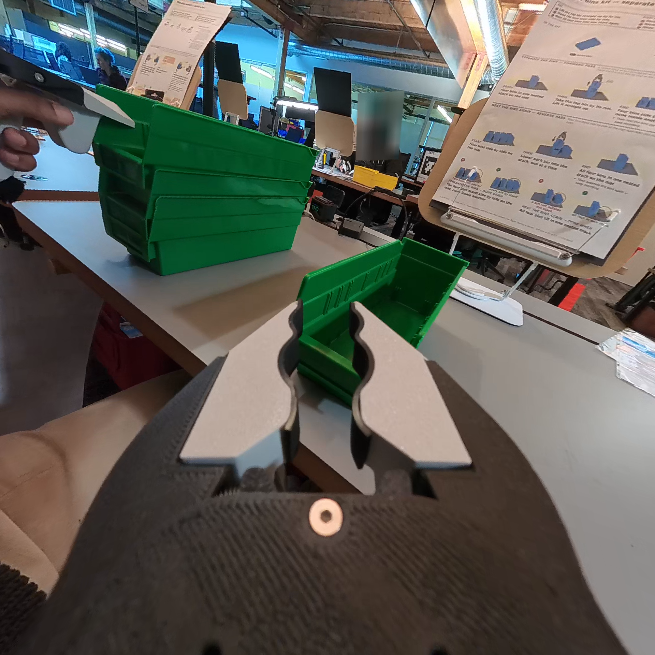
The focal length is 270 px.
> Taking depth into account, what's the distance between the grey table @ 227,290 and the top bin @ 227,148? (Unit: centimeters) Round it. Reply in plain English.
The distance from the grey table @ 227,290 to the top bin @ 227,148 is 17 cm.
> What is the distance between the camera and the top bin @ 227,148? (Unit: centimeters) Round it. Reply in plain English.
In camera coordinates, the top bin @ 227,148 has a depth of 33 cm.
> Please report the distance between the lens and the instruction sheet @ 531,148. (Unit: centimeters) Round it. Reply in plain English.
Relative to the camera, the instruction sheet @ 531,148 sits at a depth of 46 cm.
